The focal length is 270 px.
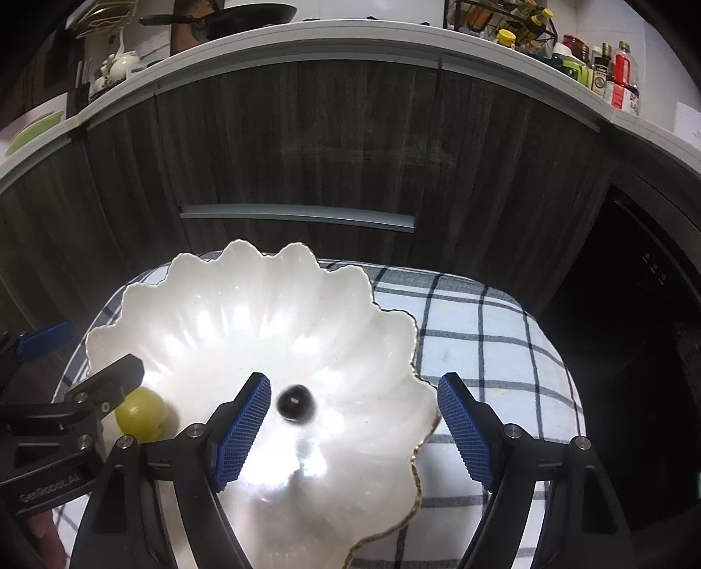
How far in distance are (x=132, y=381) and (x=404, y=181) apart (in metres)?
0.509

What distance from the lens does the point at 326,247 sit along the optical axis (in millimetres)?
608

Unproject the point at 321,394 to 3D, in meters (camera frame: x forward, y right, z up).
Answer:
(0.210, -0.026, -0.075)

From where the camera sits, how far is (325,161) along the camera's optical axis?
465mm

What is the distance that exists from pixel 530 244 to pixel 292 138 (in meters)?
0.556

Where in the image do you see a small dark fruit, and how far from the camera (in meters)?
(297, 403), 0.186 meters

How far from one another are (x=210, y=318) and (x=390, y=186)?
1.328 feet

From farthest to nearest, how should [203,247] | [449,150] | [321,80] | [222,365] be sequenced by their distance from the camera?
[203,247]
[449,150]
[321,80]
[222,365]

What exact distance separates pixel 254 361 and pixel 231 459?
0.538 ft

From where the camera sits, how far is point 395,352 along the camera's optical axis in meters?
0.188

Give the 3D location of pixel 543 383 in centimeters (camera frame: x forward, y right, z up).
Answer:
(21.4, 19.1, -8.3)

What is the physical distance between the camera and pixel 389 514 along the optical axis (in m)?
0.106

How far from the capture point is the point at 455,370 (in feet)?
0.764

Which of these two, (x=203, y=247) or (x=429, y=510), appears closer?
(x=429, y=510)

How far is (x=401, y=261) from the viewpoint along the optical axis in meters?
0.612

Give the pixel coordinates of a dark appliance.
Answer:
(635, 306)

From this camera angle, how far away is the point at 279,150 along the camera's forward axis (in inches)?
17.82

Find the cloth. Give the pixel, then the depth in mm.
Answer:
[481,333], 261 mm

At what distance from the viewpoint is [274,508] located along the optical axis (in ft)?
0.461
